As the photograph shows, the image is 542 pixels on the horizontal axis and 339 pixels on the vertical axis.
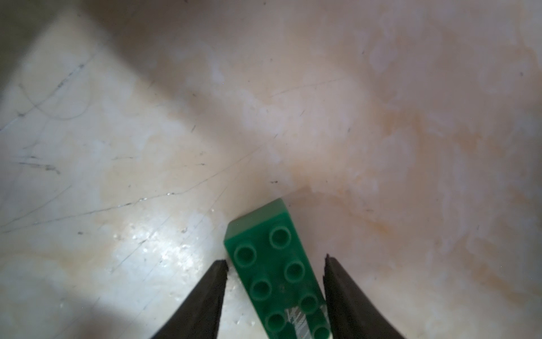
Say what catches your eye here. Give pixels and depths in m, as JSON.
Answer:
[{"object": "table", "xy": [263, 117], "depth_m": 0.101}, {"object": "green brick", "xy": [275, 273], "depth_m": 0.082}]

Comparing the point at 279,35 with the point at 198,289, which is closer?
the point at 198,289

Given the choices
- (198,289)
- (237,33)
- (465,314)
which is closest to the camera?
(198,289)

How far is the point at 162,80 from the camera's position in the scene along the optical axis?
0.094 metres

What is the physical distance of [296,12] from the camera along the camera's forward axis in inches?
3.87

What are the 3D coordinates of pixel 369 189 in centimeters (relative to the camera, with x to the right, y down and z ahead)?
(5.8, 1.3, 11.3)

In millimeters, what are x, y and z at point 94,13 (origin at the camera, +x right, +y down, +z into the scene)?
(-83, -66, 87)

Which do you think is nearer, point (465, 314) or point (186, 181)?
point (186, 181)

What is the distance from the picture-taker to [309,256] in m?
0.113

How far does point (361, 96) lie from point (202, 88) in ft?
0.283

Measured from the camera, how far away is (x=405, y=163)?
0.114 m

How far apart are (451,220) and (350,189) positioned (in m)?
0.072

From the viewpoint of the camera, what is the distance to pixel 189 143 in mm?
98

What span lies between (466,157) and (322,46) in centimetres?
11.0

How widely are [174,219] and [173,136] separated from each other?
0.134 ft

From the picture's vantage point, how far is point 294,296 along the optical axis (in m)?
0.083

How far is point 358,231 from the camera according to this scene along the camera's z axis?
0.115 meters

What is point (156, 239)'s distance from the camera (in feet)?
0.332
